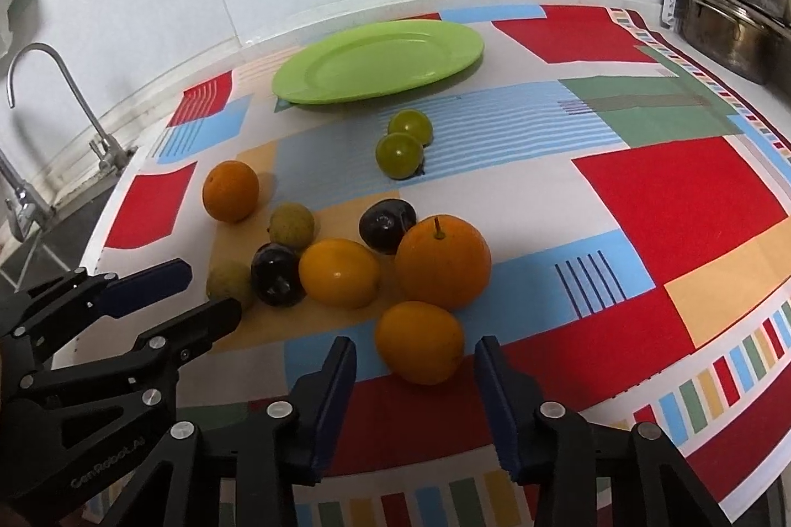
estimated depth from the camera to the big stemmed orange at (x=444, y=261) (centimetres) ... 12.8
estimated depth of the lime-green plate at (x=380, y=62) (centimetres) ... 31.4
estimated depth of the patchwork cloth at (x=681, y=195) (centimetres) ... 16.9
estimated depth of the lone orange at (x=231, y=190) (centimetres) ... 18.4
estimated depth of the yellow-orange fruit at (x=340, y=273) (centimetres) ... 13.8
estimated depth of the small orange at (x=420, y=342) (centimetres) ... 11.5
